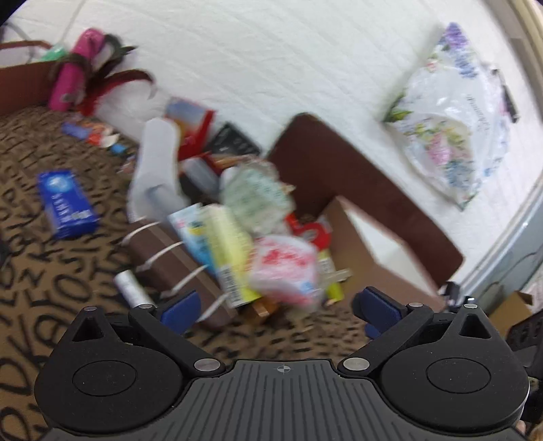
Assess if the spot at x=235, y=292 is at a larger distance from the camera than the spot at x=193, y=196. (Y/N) N
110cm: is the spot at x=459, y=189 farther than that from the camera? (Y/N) N
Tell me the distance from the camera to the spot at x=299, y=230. The photo places the spot at x=299, y=230 at a depth of 50.3cm.
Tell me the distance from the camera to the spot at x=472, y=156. The camera is separated from the spot at x=472, y=156 by 53.7cm.
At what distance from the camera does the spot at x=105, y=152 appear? The z-distance from the camera to the spot at x=105, y=152 is 36.4cm.
